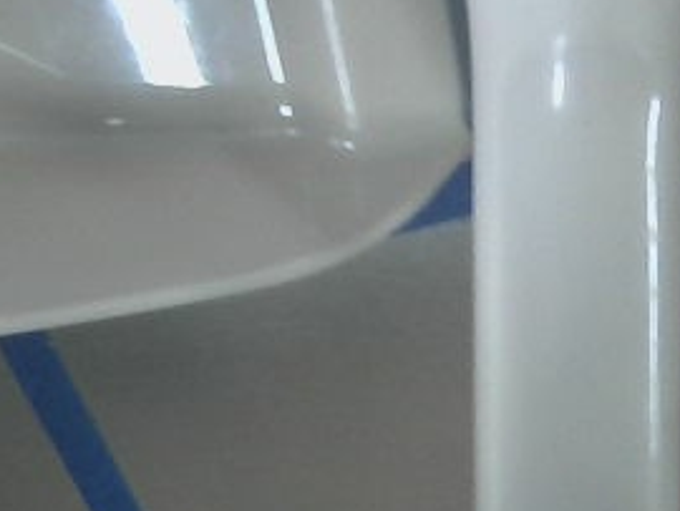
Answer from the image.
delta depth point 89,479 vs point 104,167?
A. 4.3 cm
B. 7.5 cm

A.

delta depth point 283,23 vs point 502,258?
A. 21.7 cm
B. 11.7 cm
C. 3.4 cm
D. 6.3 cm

D.

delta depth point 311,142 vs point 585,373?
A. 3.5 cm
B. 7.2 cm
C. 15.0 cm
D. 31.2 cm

B.

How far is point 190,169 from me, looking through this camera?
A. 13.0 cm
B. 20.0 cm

B.

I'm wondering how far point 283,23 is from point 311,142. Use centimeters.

2.0 cm.

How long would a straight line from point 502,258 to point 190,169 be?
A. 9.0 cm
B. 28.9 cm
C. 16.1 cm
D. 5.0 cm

A.

